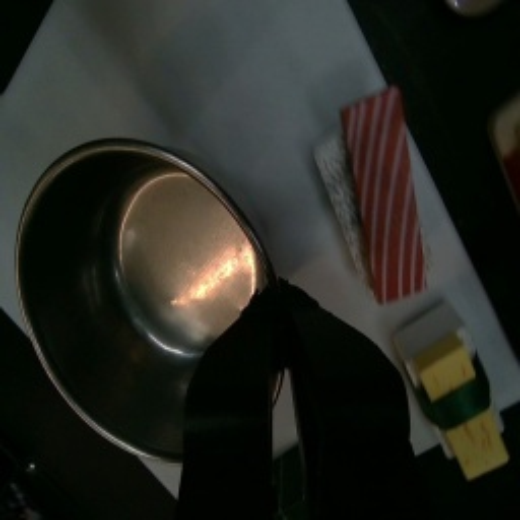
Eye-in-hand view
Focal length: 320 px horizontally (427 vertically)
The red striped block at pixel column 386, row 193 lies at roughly 15.3 centimetres from the camera.
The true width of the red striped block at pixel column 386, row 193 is 4.0 centimetres.
